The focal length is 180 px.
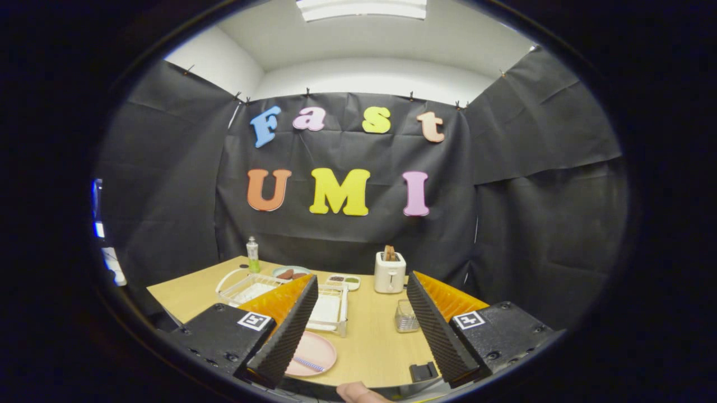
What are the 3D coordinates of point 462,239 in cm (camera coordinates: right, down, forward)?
(64.8, 24.6, 104.1)

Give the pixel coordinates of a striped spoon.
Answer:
(309, 365)

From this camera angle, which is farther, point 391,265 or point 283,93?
point 283,93

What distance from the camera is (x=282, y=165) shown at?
3.403ft

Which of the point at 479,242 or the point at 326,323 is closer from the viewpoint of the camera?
the point at 326,323

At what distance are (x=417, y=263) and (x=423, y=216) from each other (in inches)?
13.28

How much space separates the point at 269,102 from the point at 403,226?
4.807 feet

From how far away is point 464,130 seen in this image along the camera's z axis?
1.090 meters

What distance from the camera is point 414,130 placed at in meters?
1.097

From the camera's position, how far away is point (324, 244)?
102.6cm

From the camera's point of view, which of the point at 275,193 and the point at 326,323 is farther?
the point at 275,193

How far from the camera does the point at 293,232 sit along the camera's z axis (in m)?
1.020

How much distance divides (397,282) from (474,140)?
1158 mm

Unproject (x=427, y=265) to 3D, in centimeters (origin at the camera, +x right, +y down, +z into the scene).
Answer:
(40.4, 42.7, 104.4)

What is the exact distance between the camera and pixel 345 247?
1.032m

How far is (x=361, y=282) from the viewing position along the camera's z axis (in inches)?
31.64

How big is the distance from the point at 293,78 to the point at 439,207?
5.768 feet

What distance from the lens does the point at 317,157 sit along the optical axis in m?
1.053

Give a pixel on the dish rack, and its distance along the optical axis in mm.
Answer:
(330, 310), 503 mm
